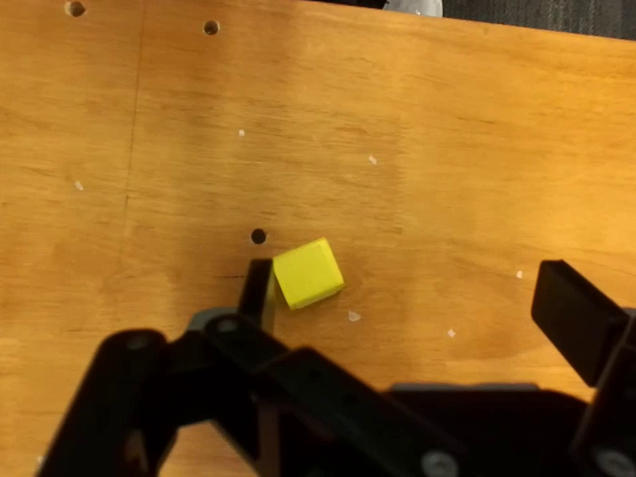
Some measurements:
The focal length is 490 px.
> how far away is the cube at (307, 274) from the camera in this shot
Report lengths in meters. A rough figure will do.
0.27
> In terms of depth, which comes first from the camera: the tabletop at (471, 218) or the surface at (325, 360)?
surface at (325, 360)
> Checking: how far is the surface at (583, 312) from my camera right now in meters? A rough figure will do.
0.13
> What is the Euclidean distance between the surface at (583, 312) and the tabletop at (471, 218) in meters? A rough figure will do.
0.18
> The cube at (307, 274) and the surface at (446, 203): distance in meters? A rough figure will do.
0.11
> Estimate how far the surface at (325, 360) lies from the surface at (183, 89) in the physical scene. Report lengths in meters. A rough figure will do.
0.25
